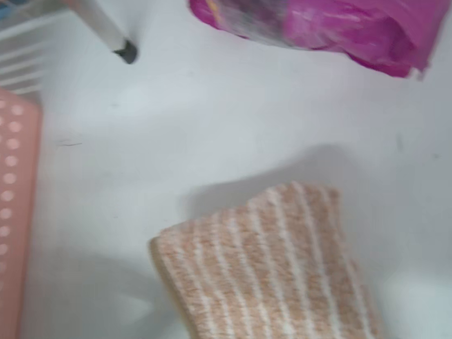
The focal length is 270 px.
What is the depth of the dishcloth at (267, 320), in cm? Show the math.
True span ≈ 11.2 cm
Opposite edges: (190, 335), (375, 301)
Span in the image = √((375 - 190)² + (335 - 301)²) = 188 px
Depth = focal length × true span / span in the image = 270 × 11.2 / 188 = 16.1 cm
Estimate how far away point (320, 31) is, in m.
0.139
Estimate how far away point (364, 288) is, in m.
0.150
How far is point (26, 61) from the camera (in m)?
0.285
